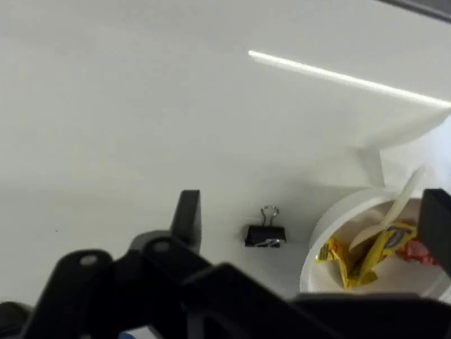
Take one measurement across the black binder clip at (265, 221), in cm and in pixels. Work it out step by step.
Actual size ≈ 3.6 cm
Edges: (265, 247), (266, 205)
Apparent size = √((266 - 265)² + (247 - 205)²) = 42 px
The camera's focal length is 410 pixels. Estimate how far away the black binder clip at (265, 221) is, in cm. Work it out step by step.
Depth = focal length · actual size / apparent size = 410 · 3.6 / 42 = 35.1 cm
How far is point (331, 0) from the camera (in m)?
0.288
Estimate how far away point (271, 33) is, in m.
0.290
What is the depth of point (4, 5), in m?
0.253
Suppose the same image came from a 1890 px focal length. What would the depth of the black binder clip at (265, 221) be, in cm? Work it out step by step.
Depth = focal length · actual size / apparent size = 1890 · 3.6 / 42 = 162.0 cm
